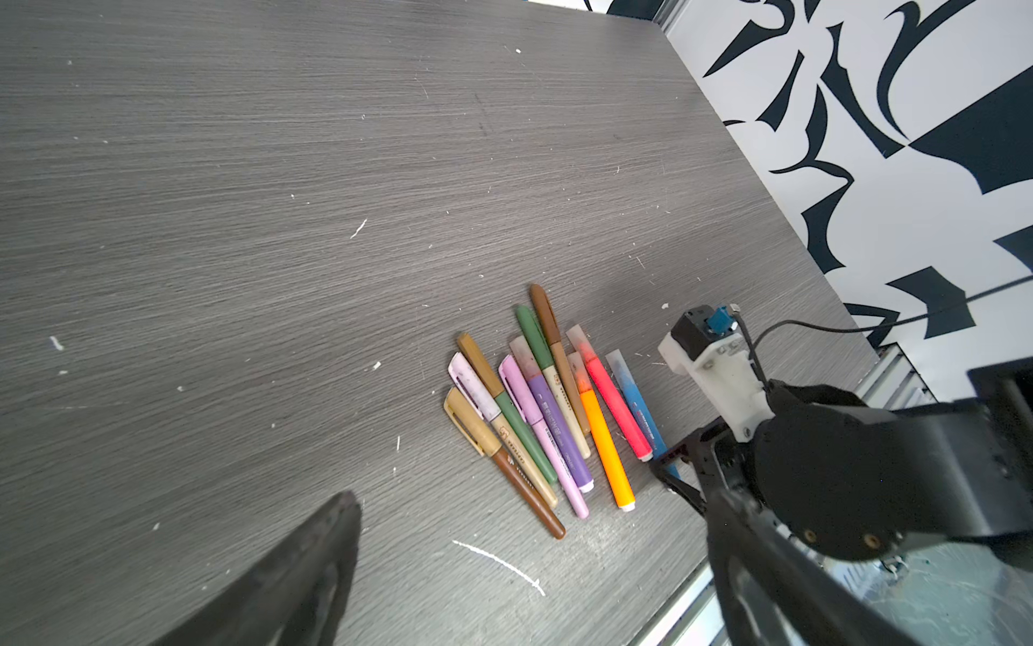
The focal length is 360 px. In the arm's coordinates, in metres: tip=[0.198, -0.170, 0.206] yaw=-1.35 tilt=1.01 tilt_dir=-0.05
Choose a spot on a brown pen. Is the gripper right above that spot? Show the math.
Brown pen: at (460, 411)
Going straight down, the gripper lands at: (422, 513)
Error right in the image ~ 0.020 m
Error up in the image ~ 0.065 m
Image right, in the arm's axes = (cos(yaw), sin(yaw)) = (cos(-1.35), sin(-1.35)) = (0.219, -0.976)
Image up, in the arm's axes = (-sin(yaw), cos(yaw)) = (0.976, 0.219)
Move = error right * image right + error up * image up = 0.020 * (0.219, -0.976) + 0.065 * (0.976, 0.219) = (0.068, -0.005) m
Goal = tip + move = (0.198, -0.170) + (0.068, -0.005) = (0.266, -0.175) m
Distance to move = sqrt(0.068**2 + (-0.005)**2) = 0.068 m
Lined up (within 0.02 m)? 0.068 >= 0.02, so no
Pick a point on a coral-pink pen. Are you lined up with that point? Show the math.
Coral-pink pen: at (611, 395)
Going straight down, the gripper lands at: (422, 513)
Error right in the image ~ 0.161 m
Error up in the image ~ 0.090 m
Image right, in the arm's axes = (cos(yaw), sin(yaw)) = (cos(-1.35), sin(-1.35)) = (0.219, -0.976)
Image up, in the arm's axes = (-sin(yaw), cos(yaw)) = (0.976, 0.219)
Move = error right * image right + error up * image up = 0.161 * (0.219, -0.976) + 0.090 * (0.976, 0.219) = (0.123, -0.137) m
Goal = tip + move = (0.198, -0.170) + (0.123, -0.137) = (0.321, -0.307) m
Distance to move = sqrt(0.123**2 + (-0.137)**2) = 0.184 m
Lined up (within 0.02 m)? 0.184 >= 0.02, so no
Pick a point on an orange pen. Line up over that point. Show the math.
Orange pen: at (600, 432)
Going straight down, the gripper lands at: (422, 513)
Error right in the image ~ 0.146 m
Error up in the image ~ 0.060 m
Image right, in the arm's axes = (cos(yaw), sin(yaw)) = (cos(-1.35), sin(-1.35)) = (0.219, -0.976)
Image up, in the arm's axes = (-sin(yaw), cos(yaw)) = (0.976, 0.219)
Move = error right * image right + error up * image up = 0.146 * (0.219, -0.976) + 0.060 * (0.976, 0.219) = (0.091, -0.129) m
Goal = tip + move = (0.198, -0.170) + (0.091, -0.129) = (0.289, -0.299) m
Distance to move = sqrt(0.091**2 + (-0.129)**2) = 0.158 m
Lined up to begin with (within 0.02 m)? 0.158 >= 0.02, so no
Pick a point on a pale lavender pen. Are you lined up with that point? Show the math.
Pale lavender pen: at (511, 373)
Going straight down, the gripper lands at: (422, 513)
Error right in the image ~ 0.061 m
Error up in the image ~ 0.099 m
Image right, in the arm's axes = (cos(yaw), sin(yaw)) = (cos(-1.35), sin(-1.35)) = (0.219, -0.976)
Image up, in the arm's axes = (-sin(yaw), cos(yaw)) = (0.976, 0.219)
Move = error right * image right + error up * image up = 0.061 * (0.219, -0.976) + 0.099 * (0.976, 0.219) = (0.110, -0.038) m
Goal = tip + move = (0.198, -0.170) + (0.110, -0.038) = (0.308, -0.208) m
Distance to move = sqrt(0.110**2 + (-0.038)**2) = 0.116 m
Lined up (within 0.02 m)? 0.116 >= 0.02, so no
